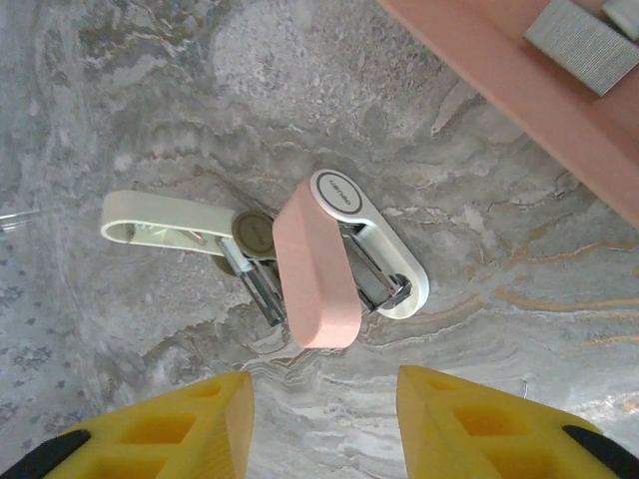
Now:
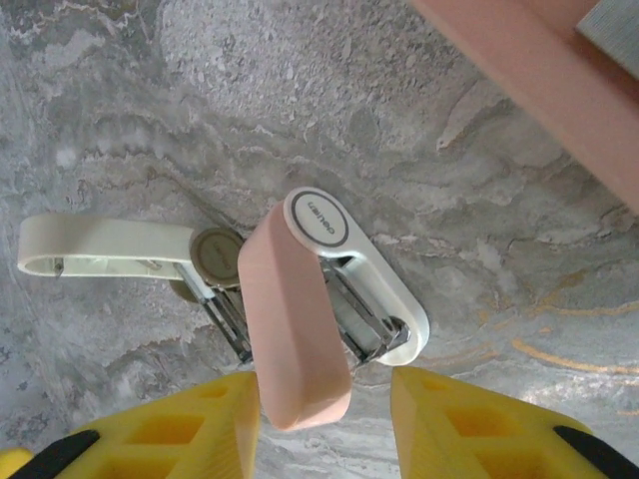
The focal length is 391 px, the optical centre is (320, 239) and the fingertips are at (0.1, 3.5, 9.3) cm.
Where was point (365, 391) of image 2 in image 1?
[377, 351]
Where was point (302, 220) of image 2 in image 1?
[324, 192]
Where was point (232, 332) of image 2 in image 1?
[263, 302]
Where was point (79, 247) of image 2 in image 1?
[146, 217]
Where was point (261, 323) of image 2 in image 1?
[291, 275]
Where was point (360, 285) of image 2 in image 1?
[372, 248]
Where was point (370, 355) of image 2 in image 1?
[379, 307]
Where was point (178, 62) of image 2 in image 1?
[226, 76]
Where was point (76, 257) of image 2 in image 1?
[143, 226]
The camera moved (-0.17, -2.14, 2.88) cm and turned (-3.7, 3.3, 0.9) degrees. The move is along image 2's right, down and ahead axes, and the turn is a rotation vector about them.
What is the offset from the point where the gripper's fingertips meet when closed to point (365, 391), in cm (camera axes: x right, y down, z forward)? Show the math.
In image 1: (377, 351)
Lens distortion: small
Corrected for the turn = (377, 351) rotated by (3.7, -3.3, -0.9) degrees = (355, 323)
Shift in y = 323 - 391 = -68 px
Pixels from centre = 323 - 239 = 84 px
Depth = (focal length * move down - pixels from centre * move ahead) / shift = (391 * (-2.14) - 84 * 2.88) / (-68) = (-836.74 - 241.92) / (-68) = -1078.66 / (-68) = 15.9 cm
Right of the camera = (x - centre x) * depth / focal length = (365 - 320) * 15.9 / 391 = 1.8 cm
Down from the camera = (y - centre y) * depth / focal length = (391 - 239) * 15.9 / 391 = 6.2 cm
Offset = (right, down, depth) - fingertips = (1.8, 6.2, 15.9) - (0.1, 3.5, 9.3) = (1.7, 2.7, 6.6) cm
Would the fingertips close on that exact spot? no
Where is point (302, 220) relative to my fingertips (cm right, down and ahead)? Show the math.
In image 1: (324, 192)
Lens distortion: small
Corrected for the turn = (324, 192) rotated by (3.7, -3.3, -0.9) degrees = (300, 166)
Shift in y = 166 - 220 = -54 px
Pixels from centre = 166 - 239 = -73 px
Depth = (focal length * move down - pixels from centre * move ahead) / shift = (391 * (-2.14) - (-73) * 2.88) / (-54) = (-836.74 - (-210.24)) / (-54) = -626.5 / (-54) = 11.6 cm
Right of the camera = (x - centre x) * depth / focal length = (302 - 320) * 11.6 / 391 = -0.5 cm
Down from the camera = (y - centre y) * depth / focal length = (220 - 239) * 11.6 / 391 = -0.6 cm
Offset = (right, down, depth) - fingertips = (-0.5, -0.6, 11.6) - (0.1, 3.5, 9.3) = (-0.6, -4.1, 2.3) cm
Would the fingertips close on that exact spot? no
